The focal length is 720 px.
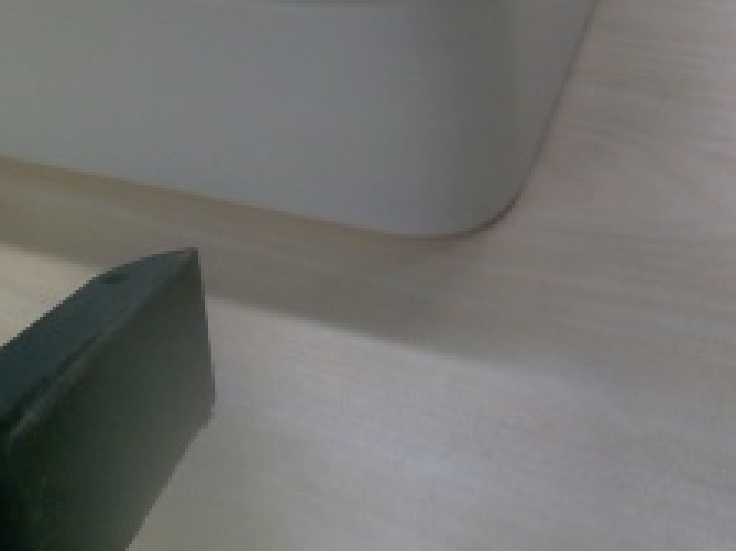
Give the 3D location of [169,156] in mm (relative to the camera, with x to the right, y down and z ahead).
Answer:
(-59, -36, 226)

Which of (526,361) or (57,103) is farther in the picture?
(57,103)

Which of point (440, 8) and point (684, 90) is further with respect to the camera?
point (684, 90)

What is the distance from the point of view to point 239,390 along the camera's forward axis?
201mm

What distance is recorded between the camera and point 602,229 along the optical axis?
0.202m

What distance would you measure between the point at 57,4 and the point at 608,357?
0.162 metres

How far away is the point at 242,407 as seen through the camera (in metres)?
0.198

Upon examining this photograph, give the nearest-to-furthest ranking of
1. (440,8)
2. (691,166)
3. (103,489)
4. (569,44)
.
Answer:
(103,489) < (440,8) < (691,166) < (569,44)

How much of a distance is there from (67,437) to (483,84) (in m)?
0.124

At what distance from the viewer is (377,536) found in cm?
16.9

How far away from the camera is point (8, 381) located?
0.070 meters

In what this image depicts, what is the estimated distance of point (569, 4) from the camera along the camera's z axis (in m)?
0.215

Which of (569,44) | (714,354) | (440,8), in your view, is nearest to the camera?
(440,8)

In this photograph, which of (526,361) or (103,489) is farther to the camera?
(526,361)

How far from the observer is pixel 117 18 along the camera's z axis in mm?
178

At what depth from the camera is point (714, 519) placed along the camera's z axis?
15.1 cm

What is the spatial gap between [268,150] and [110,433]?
134 mm

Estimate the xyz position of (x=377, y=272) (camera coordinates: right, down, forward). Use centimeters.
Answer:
(0.4, -0.1, 21.3)

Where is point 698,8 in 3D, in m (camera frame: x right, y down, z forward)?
(0.124, -0.101, 0.250)

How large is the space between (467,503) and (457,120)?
0.296 feet

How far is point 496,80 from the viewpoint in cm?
16.8

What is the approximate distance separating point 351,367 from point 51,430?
0.131 meters

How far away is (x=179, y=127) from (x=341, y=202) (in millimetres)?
50
